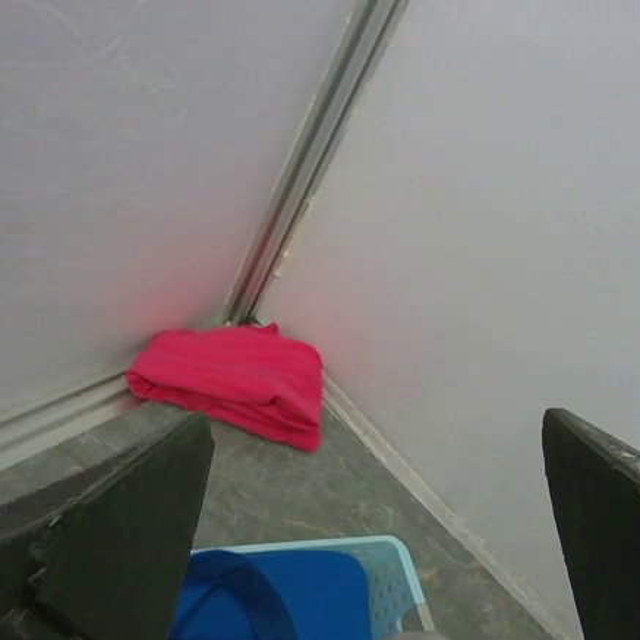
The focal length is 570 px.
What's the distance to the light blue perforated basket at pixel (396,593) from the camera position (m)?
0.508 m.
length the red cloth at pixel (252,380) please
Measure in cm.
20.6 cm.
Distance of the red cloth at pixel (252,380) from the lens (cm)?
61.7 cm.
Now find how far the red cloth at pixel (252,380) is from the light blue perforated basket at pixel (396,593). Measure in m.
0.263 m.
